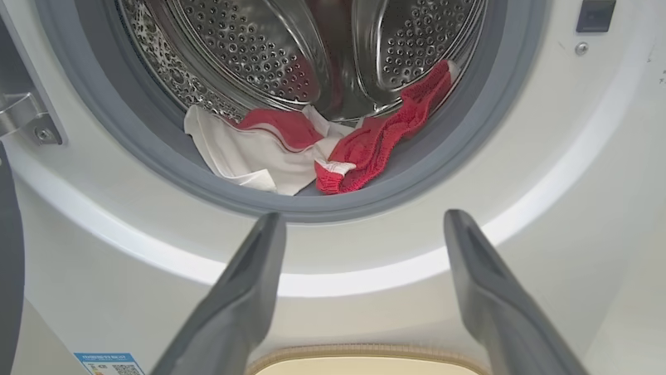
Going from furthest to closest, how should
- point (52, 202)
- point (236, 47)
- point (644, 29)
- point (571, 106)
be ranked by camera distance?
point (236, 47), point (52, 202), point (571, 106), point (644, 29)

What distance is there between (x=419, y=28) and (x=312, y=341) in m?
0.426

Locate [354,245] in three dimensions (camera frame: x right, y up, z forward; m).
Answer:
(0.020, -0.054, 0.367)

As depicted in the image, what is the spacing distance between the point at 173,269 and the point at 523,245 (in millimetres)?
306

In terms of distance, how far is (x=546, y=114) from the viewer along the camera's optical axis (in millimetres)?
287

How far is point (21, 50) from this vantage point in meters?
0.276

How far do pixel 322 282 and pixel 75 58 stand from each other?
0.869 ft

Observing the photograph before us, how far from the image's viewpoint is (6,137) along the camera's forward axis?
30.5 centimetres

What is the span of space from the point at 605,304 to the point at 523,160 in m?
0.200

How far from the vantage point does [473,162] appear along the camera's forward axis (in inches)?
12.42

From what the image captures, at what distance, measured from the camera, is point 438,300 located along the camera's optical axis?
384mm

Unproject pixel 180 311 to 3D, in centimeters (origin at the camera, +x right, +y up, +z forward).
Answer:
(-14.5, -11.9, 39.8)

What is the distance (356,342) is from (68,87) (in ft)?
1.124

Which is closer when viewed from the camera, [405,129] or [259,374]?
[405,129]

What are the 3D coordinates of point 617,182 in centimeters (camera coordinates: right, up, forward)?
(22.1, 0.3, 30.1)

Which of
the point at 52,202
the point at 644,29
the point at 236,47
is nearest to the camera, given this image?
the point at 644,29

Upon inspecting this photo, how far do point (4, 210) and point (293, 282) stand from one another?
0.225 meters

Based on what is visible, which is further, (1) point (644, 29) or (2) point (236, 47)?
(2) point (236, 47)

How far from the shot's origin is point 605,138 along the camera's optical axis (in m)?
0.280

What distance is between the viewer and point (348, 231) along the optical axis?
36.0 cm

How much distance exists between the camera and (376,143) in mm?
361

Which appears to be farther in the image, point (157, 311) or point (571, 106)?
point (157, 311)

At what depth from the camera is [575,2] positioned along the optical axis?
24.3 centimetres
